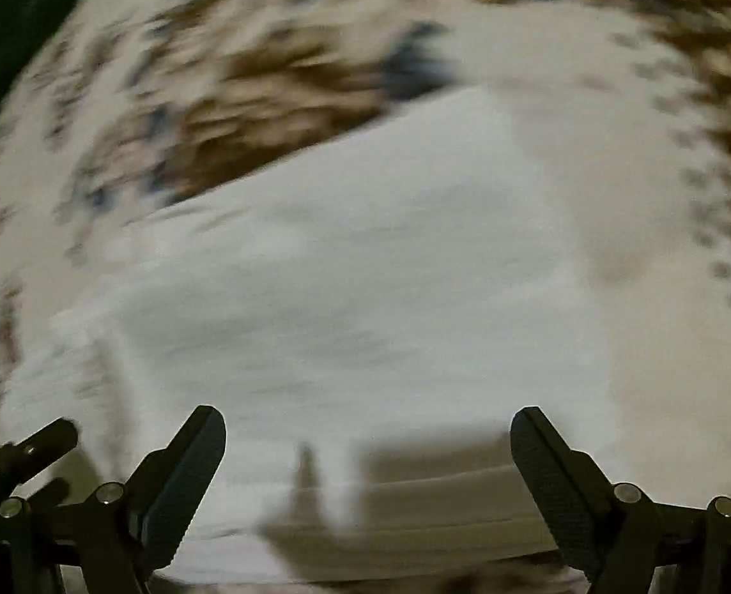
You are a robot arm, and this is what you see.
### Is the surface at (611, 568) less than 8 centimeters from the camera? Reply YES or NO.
YES.

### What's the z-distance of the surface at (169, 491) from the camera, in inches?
2.9

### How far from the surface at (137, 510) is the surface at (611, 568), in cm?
9.1

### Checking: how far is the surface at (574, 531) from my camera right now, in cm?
6.6

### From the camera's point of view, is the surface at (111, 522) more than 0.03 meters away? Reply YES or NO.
YES.

